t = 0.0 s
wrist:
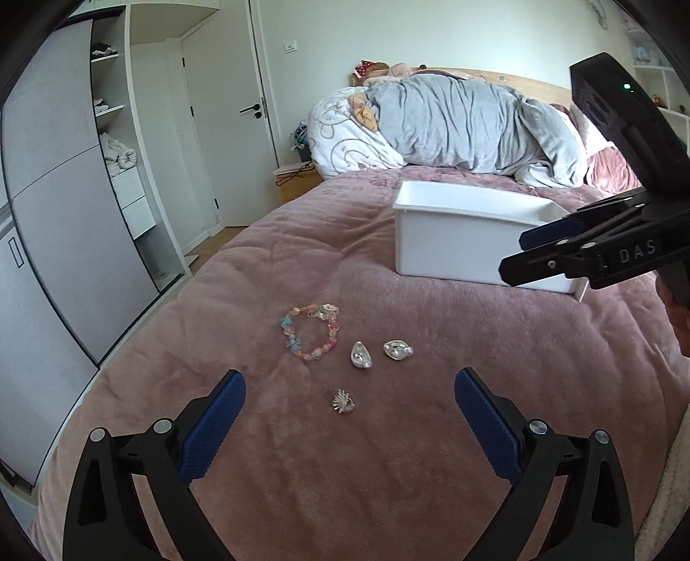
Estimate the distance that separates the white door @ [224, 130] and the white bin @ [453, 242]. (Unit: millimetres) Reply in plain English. About 2131 mm, straight-line.
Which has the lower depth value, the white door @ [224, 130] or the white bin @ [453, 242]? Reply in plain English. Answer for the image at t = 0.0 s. The closer one is the white bin.
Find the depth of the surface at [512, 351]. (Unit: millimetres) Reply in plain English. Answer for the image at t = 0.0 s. It's about 231 mm away.
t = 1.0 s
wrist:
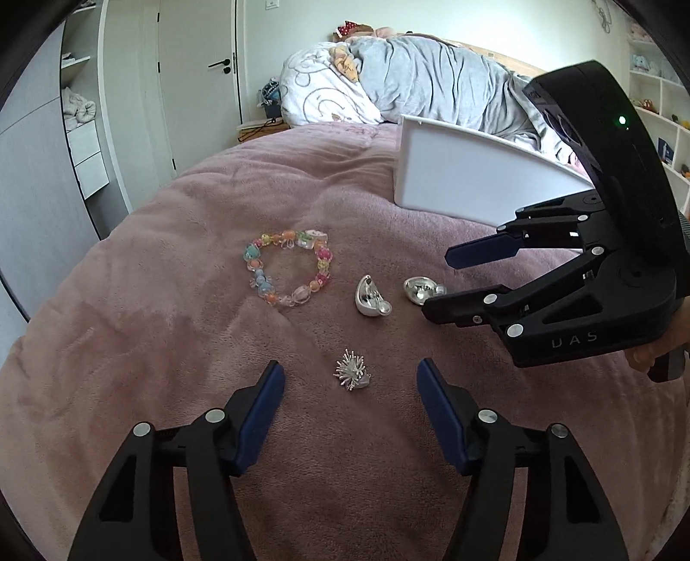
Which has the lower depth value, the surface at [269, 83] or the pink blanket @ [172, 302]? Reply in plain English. The closer one is the pink blanket @ [172, 302].
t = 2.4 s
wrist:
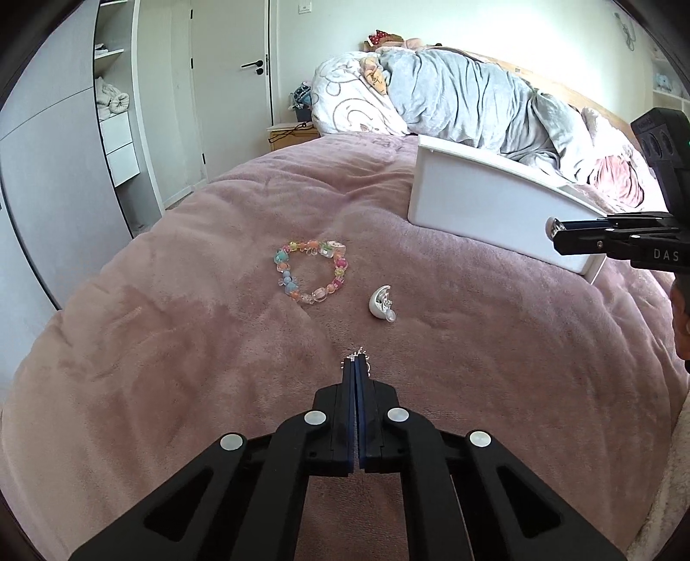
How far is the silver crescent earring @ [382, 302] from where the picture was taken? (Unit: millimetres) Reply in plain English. It's about 202 mm away.
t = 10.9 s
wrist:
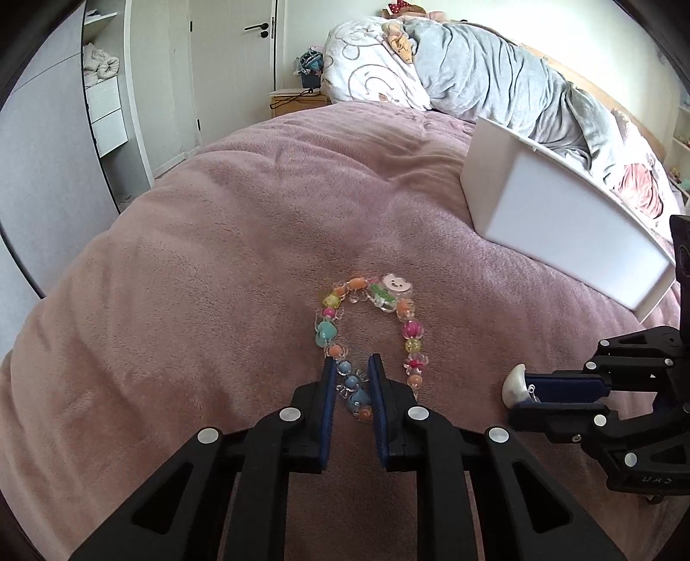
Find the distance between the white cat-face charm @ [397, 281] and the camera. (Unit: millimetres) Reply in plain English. Its depth is about 153 mm.
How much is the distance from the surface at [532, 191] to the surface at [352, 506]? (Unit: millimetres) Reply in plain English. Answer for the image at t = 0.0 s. Somewhere around 925 mm.
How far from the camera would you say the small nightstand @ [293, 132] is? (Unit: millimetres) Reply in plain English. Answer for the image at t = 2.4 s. I'd estimate 1190 mm.
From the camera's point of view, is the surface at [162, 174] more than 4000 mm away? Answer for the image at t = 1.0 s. no
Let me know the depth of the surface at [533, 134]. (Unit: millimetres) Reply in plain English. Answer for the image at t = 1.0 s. Somewhere near 594 mm.
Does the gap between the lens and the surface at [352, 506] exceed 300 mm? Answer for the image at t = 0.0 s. no
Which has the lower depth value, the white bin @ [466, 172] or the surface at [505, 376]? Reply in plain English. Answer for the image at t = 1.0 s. The surface at [505, 376].
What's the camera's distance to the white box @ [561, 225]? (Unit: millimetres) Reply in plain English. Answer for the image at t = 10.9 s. Somewhere near 169 mm.
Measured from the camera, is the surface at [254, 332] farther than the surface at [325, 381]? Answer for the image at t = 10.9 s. yes
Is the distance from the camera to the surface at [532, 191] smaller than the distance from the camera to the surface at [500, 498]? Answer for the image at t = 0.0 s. no
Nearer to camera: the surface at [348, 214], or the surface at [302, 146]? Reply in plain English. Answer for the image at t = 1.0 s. The surface at [348, 214] is closer.
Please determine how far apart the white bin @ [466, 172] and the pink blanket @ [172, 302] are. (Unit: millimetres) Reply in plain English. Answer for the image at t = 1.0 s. ~278 mm
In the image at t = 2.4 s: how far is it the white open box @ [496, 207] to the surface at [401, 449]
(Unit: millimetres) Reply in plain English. Best guess: 287 mm.
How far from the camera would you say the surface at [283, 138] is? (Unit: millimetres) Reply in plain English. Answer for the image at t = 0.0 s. It's about 1601 mm away.
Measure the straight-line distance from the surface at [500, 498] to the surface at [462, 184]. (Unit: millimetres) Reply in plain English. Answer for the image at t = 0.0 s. Close to 836 mm.
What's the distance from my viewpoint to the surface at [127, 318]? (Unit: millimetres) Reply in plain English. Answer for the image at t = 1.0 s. Somewhere near 132 mm.
